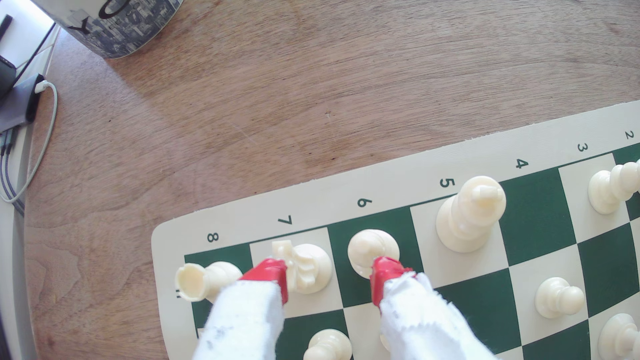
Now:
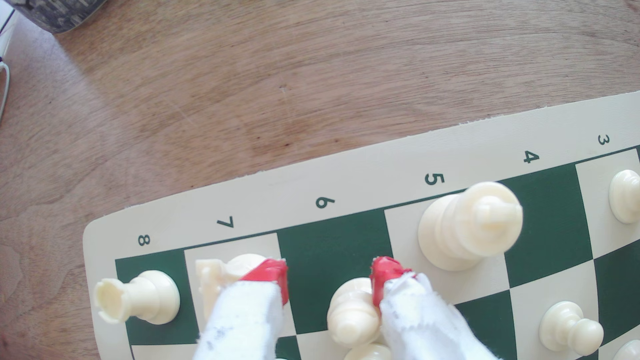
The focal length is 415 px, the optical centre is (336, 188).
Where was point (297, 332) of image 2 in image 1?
[344, 306]
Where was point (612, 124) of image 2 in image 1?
[589, 134]
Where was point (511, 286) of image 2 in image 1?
[510, 265]
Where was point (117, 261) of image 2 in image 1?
[186, 256]
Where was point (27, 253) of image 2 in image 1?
[86, 255]
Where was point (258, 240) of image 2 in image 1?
[312, 234]
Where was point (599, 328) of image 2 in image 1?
[580, 292]
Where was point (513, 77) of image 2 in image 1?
[507, 101]
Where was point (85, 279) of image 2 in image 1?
[152, 274]
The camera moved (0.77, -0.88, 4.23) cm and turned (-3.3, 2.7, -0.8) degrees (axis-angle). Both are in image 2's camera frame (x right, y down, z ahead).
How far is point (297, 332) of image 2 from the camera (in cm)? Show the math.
Match in image 1: (344, 306)
Lens distortion: too large to triangulate
Depth ≈ 13.4 cm
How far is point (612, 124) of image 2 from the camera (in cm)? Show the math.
Match in image 1: (589, 134)
Lens distortion: too large to triangulate
Depth ≈ 12.9 cm
